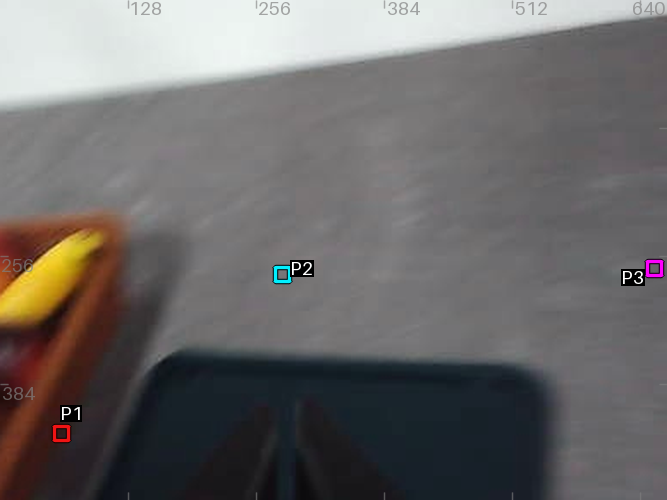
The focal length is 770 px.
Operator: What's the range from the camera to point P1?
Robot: 527 mm
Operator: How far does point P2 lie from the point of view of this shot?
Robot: 582 mm
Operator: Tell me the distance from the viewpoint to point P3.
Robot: 488 mm
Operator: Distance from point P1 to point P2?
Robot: 193 mm
